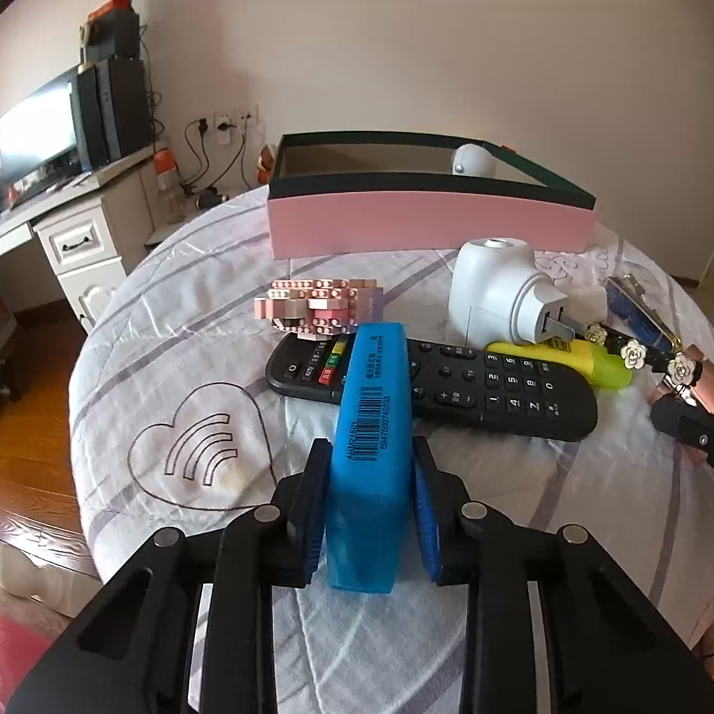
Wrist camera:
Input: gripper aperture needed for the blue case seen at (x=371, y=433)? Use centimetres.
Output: about 2.4 centimetres
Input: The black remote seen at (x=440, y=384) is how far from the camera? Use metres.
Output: about 0.134 metres
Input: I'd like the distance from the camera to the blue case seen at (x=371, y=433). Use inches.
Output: about 4.1 inches
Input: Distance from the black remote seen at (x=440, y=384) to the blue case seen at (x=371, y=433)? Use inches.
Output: about 1.7 inches
